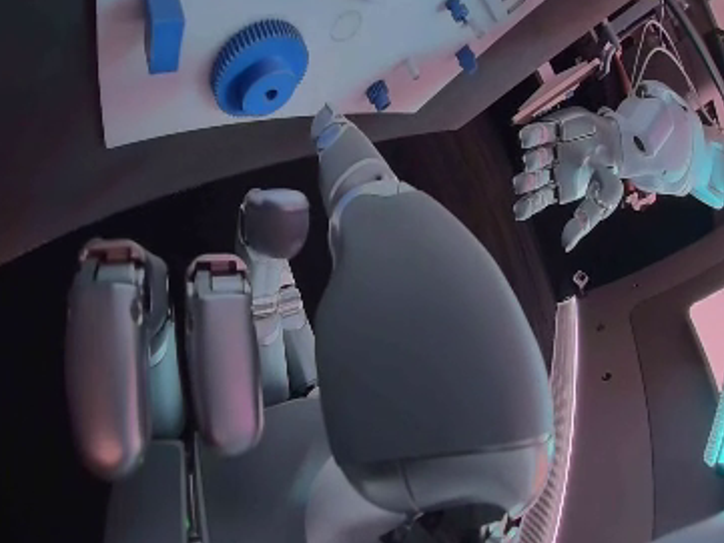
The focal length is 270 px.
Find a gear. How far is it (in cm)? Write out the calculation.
Position in the image: (259, 67)
Opposite edges: (220, 108), (298, 30)
Apparent span = √((298 − 220)² + (108 − 30)²) = 110 px
Actual span ≈ 5.7 cm
Distance = focal length × actual span / apparent span = 270 × 5.7 / 110 = 14.0 cm
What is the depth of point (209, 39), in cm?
11.4
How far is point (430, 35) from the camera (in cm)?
21.0
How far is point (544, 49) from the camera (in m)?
0.40
